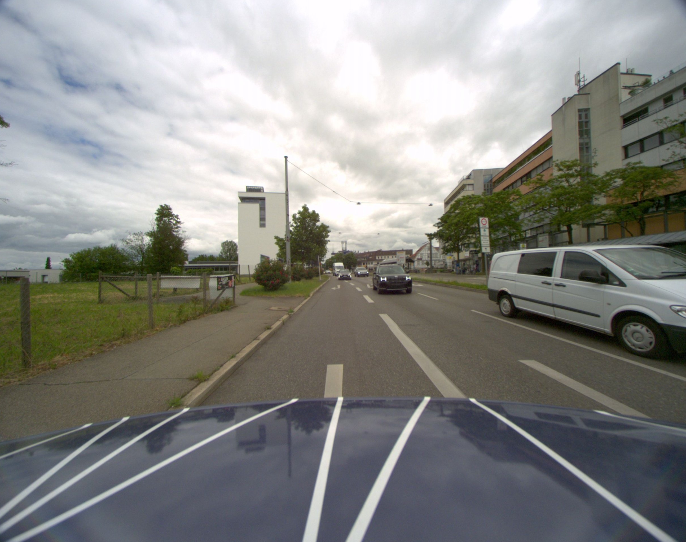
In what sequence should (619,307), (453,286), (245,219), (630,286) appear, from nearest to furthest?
(619,307) < (630,286) < (453,286) < (245,219)

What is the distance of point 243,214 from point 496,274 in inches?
2963

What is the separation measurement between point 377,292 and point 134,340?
1252 cm

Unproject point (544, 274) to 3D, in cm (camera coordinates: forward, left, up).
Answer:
(631, -490, -9)

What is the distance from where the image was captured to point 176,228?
5455 centimetres

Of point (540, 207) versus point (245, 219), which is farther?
point (245, 219)

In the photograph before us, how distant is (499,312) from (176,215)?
59.9 meters

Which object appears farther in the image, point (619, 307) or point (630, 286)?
point (630, 286)

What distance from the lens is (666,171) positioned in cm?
2373

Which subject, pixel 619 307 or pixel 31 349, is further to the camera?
pixel 31 349

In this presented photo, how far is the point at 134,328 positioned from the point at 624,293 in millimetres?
10460

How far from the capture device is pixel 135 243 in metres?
43.6

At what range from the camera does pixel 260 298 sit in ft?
45.2

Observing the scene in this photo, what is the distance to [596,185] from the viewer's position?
29.1 m

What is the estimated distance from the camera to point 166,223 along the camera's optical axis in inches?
1788

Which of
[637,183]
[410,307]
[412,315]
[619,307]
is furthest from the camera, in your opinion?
[637,183]

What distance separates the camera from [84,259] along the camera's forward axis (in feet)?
118

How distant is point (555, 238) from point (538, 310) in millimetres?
42448

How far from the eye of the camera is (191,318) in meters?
7.45

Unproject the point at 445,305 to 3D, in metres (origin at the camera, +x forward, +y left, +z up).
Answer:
(10.28, -4.07, -1.38)

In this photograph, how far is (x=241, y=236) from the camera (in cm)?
7294

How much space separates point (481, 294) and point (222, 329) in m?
7.98

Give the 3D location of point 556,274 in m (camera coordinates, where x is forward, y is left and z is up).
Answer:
(6.31, -5.21, -0.09)
